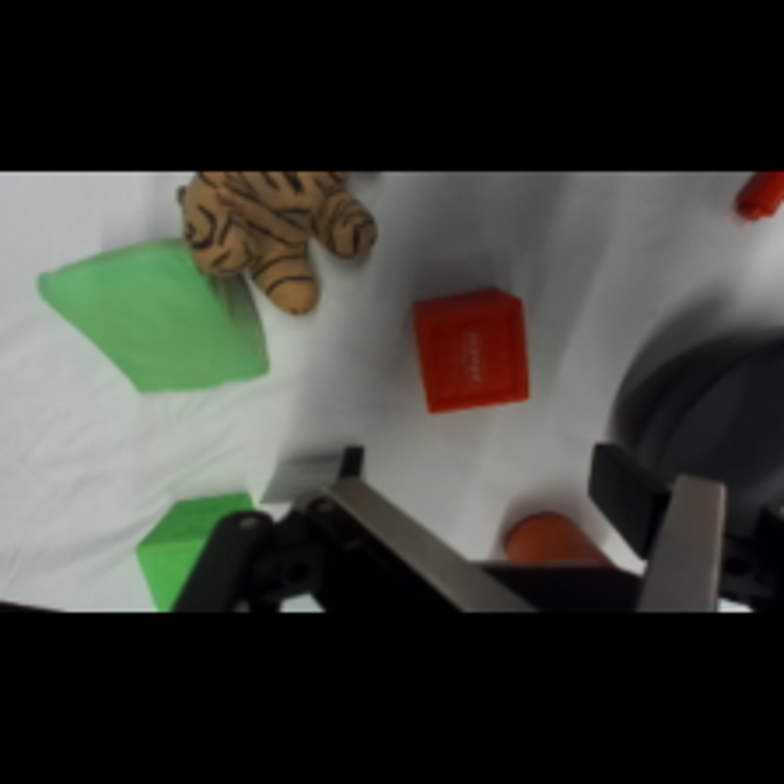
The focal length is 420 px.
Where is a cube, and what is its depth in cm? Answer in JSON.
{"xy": [470, 348], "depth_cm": 22.6}
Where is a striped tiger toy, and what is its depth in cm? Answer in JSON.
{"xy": [278, 229], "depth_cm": 22.7}
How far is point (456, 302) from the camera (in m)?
0.242
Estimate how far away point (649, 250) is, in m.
0.257
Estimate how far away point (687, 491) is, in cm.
10.2
